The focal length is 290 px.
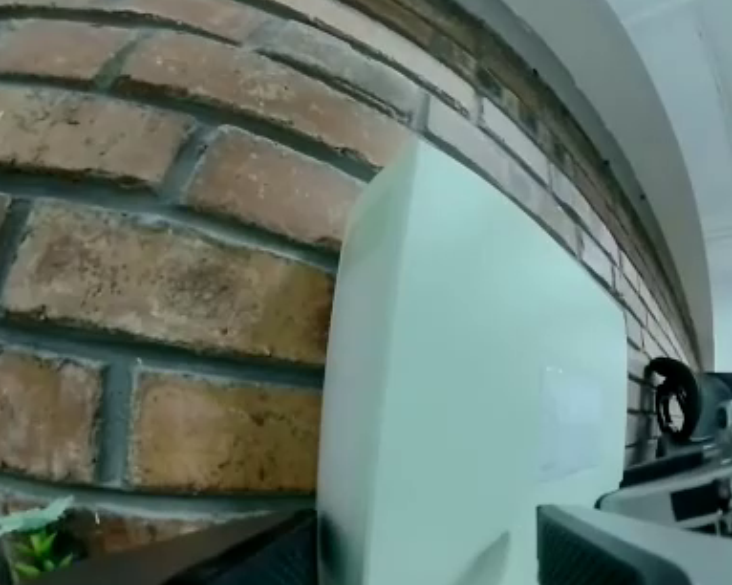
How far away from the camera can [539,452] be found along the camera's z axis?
7.7 centimetres

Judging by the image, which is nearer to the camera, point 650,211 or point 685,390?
point 685,390

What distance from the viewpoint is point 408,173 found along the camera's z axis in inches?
3.37

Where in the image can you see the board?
[476,346]

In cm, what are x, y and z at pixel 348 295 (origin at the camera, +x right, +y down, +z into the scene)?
(-0.6, 0.1, 9.6)

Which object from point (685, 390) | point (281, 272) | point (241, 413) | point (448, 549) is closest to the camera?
point (448, 549)

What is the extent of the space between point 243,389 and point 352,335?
0.060m

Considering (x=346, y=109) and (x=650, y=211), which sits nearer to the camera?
(x=346, y=109)

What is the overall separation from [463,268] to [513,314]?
0.95 inches

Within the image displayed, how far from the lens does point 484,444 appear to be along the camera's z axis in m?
0.068

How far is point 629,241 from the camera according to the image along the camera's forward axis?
429mm

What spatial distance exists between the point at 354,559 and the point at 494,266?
0.305 ft

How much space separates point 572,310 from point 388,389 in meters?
0.087

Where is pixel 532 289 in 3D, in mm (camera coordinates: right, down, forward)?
(58, -3, 92)

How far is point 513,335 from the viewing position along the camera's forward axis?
0.084 metres

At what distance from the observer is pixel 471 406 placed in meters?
0.070

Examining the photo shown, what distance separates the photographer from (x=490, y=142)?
0.240 metres

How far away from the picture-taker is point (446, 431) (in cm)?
6.4
